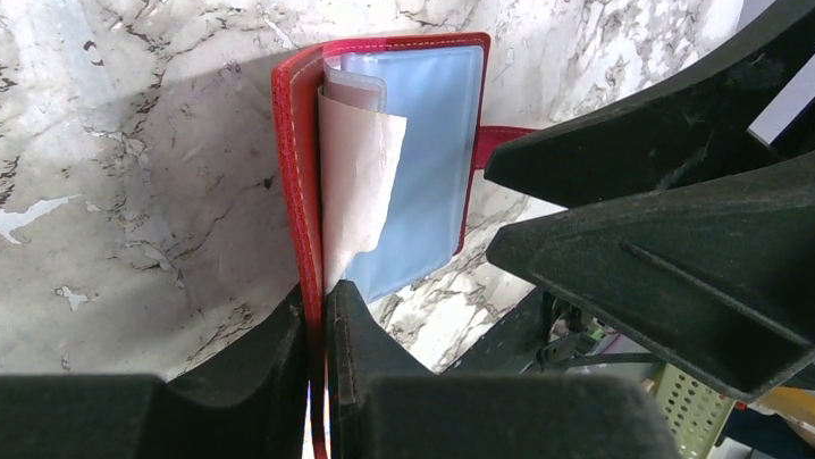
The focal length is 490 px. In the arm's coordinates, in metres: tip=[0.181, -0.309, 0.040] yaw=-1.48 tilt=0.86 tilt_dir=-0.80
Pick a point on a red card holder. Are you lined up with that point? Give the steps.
Red card holder: at (300, 72)
Spot straight below the gripper: (263, 257)
Gap right in the image ≈ -0.009 m, after correcting for the viewing angle (in raw pixels, the point is right of the landing spot)
Gap up in the image ≈ 0.064 m
Image right, in the arm's axes = (cos(yaw), sin(yaw)) = (cos(-1.48), sin(-1.48)) = (0.091, -0.996)
Image up, in the arm's axes = (-sin(yaw), cos(yaw)) = (0.996, 0.091)
Move = gap right · image right + gap up · image up = -0.009 · (0.091, -0.996) + 0.064 · (0.996, 0.091) = (0.063, 0.015) m
Goal = tip + move = (0.181, -0.309) + (0.063, 0.015) = (0.244, -0.294) m
Distance to move = √(0.063² + 0.015²) = 0.065 m
Lined up (within 0.02 m)? 0.065 ≥ 0.02, so no
